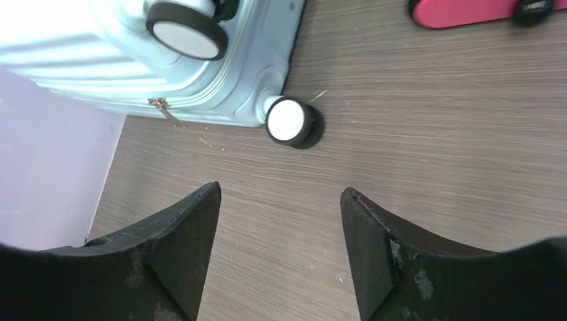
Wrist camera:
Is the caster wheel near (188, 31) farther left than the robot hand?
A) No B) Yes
B
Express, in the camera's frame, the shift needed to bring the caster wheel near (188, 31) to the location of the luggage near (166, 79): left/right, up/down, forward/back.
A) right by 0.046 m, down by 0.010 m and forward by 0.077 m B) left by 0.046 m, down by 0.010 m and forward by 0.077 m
B
